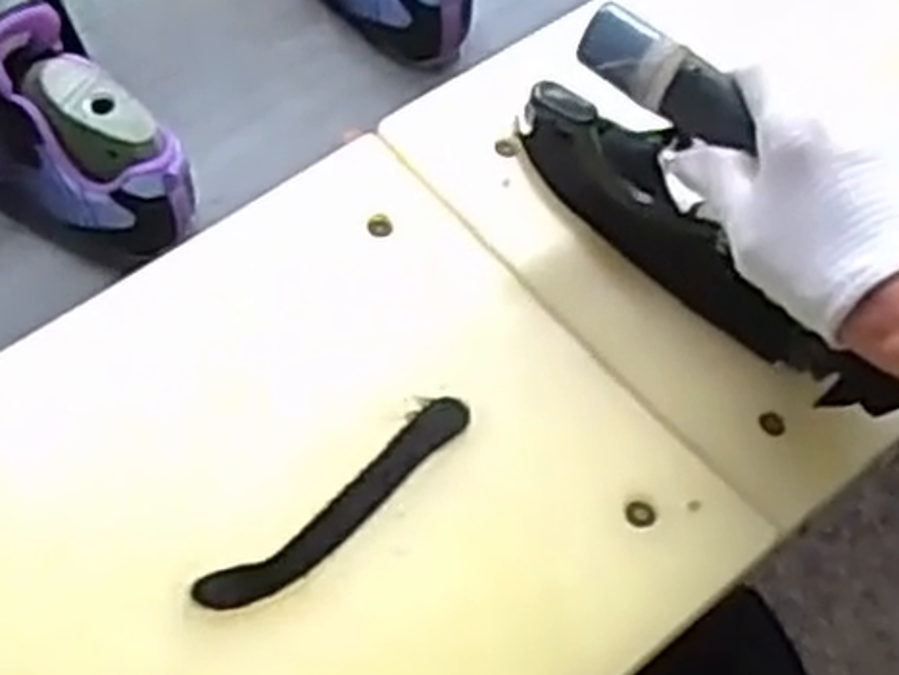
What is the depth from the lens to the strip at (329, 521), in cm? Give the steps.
Opposite edges: (208, 610), (468, 409)
True span across the line of sight ~ 13.4 cm
Span in pixels = sqrt((468 - 208)**2 + (610 - 409)**2) = 329 px
Focal length ~ 1340 px
Depth = focal length * true span / span in pixels = 1340 * 13.4 / 329 = 54.6 cm
